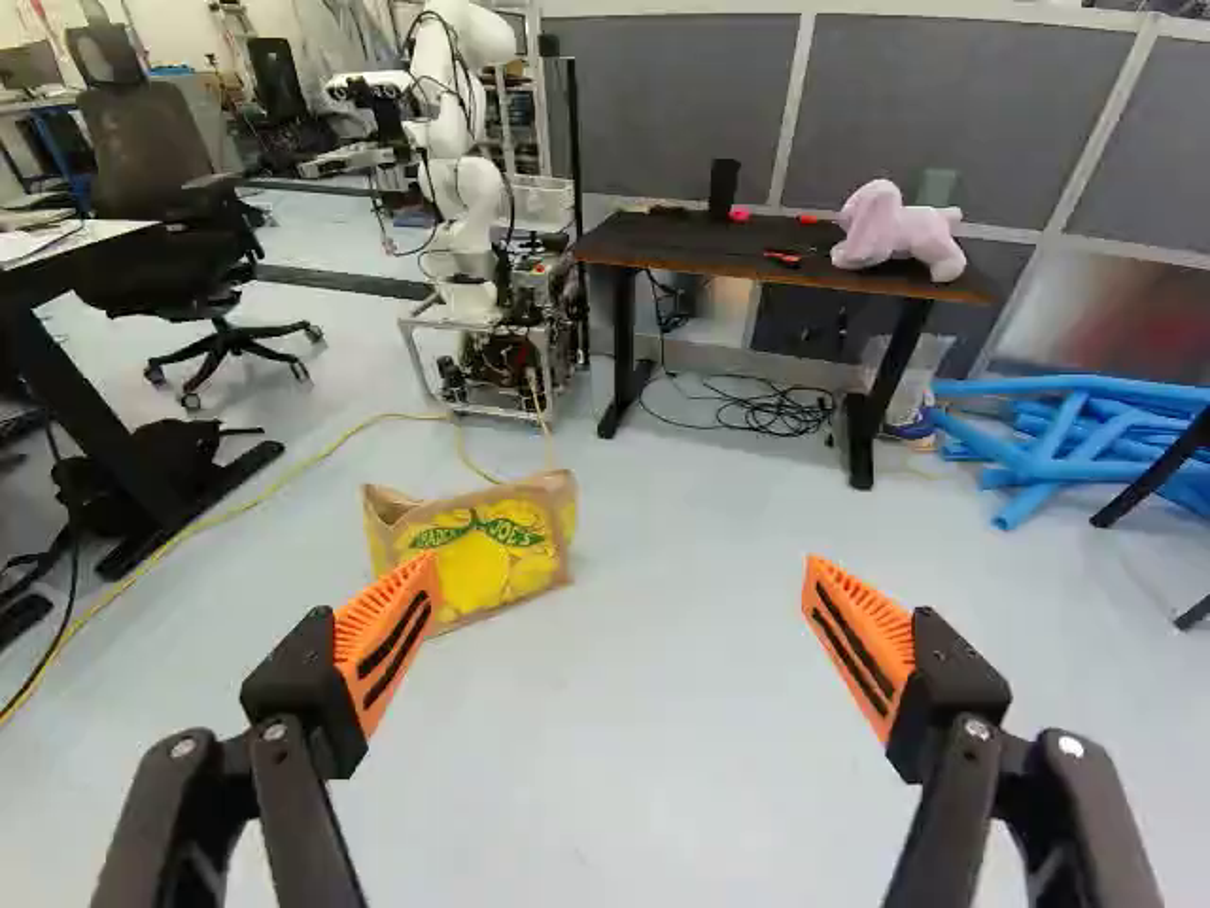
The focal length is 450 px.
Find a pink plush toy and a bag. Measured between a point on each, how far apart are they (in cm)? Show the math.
Pink plush toy: pixel (883, 231), depth ~ 105.4 cm
Bag: pixel (501, 538), depth ~ 105.5 cm
Difference across the image ~ 114.3 cm
Depth difference = 105.5 - 105.4 = 0.1 cm
Total distance = sqrt(difference across the image**2 + depth difference**2) = sqrt(114.3**2 + 0.1**2) = 114.3 cm
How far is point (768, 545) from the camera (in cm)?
126.4
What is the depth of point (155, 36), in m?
4.146
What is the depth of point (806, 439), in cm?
162.2
